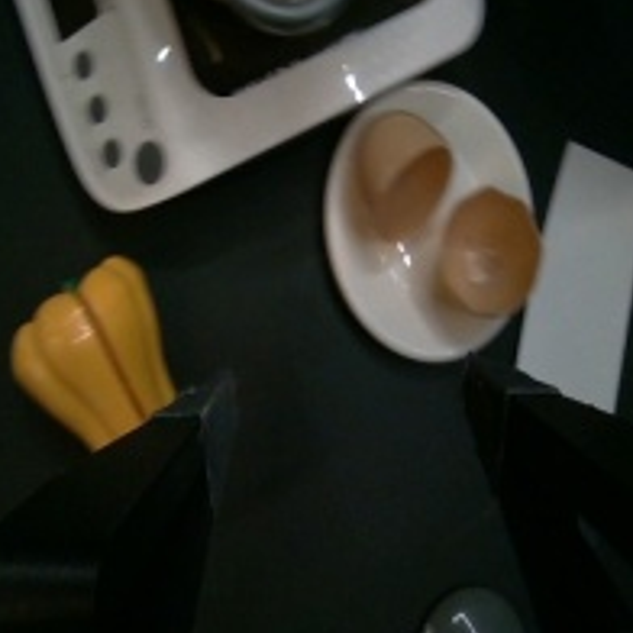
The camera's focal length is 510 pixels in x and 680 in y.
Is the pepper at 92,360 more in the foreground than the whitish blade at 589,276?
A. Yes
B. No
A.
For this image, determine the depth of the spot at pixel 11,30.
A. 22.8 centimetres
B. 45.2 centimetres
A.
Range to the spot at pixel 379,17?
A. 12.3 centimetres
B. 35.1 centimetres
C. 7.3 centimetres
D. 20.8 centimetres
D.
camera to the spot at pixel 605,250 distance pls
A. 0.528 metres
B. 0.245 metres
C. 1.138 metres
B.
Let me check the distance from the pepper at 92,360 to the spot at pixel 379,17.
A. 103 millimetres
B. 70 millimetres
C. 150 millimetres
C.
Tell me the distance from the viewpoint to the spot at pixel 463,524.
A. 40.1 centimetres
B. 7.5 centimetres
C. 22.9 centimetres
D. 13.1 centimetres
C.
